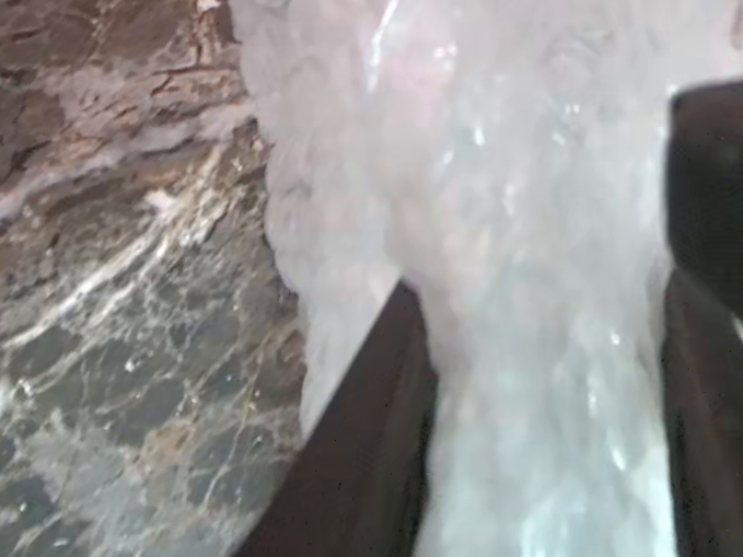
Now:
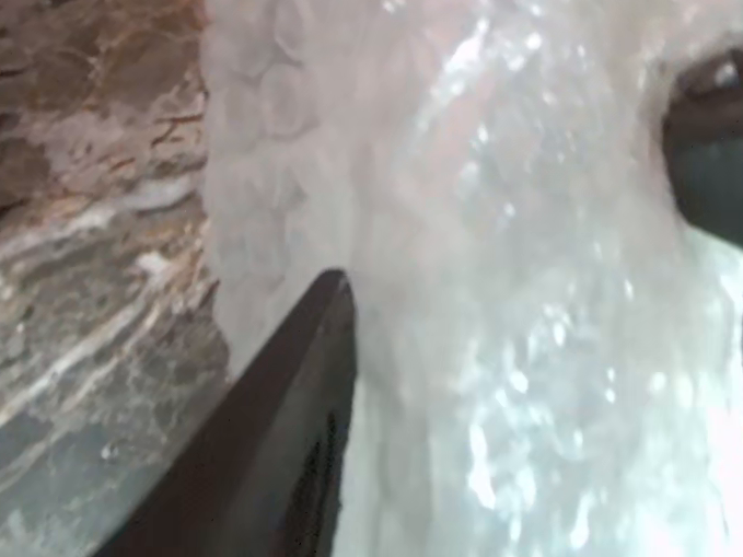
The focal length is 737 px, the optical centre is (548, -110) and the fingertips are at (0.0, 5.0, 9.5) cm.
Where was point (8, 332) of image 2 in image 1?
[39, 255]
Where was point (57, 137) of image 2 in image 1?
[68, 88]
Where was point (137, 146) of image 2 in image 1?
[138, 95]
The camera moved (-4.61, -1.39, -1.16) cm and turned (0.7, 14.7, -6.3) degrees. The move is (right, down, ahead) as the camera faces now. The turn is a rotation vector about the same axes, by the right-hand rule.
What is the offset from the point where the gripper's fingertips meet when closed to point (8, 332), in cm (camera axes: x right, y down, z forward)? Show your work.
In image 1: (39, 255)
Lens distortion: small
Corrected for the turn = (39, 255) rotated by (-0.7, -14.7, 6.3) degrees = (-369, 281)
Parallax in x = -369 - 8 = -377 px
Pixels from centre = -369 - 548 = -917 px
Depth = (focal length × move right - pixels from centre × move ahead) / parallax = (737 × (-4.61) - (-917) × (-1.16)) / (-377) = (-3397.57 - 1063.72) / (-377) = -4461.29 / (-377) = 11.8 cm
Right of the camera ≈ -8.7 cm
Down from the camera ≈ 6.7 cm
From the fingertips = (right, down, depth) - fingertips = (-8.7, 6.7, 11.8) - (0.0, 5.0, 9.5) = (-8.7, 1.7, 2.3) cm
Would the fingertips close on that exact spot? no
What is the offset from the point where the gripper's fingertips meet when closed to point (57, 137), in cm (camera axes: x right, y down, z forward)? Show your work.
In image 1: (68, 88)
Lens distortion: small
Corrected for the turn = (68, 88) rotated by (-0.7, -14.7, 6.3) degrees = (-294, 69)
Parallax in x = -294 - 57 = -351 px
Pixels from centre = -294 - 548 = -842 px
Depth = (focal length × move right - pixels from centre × move ahead) / parallax = (737 × (-4.61) - (-842) × (-1.16)) / (-351) = (-3397.57 - 976.72) / (-351) = -4374.29 / (-351) = 12.5 cm
Right of the camera ≈ -8.3 cm
Down from the camera ≈ 3.9 cm
From the fingertips = (right, down, depth) - fingertips = (-8.3, 3.9, 12.5) - (0.0, 5.0, 9.5) = (-8.3, -1.1, 3.0) cm
Would the fingertips close on that exact spot? no
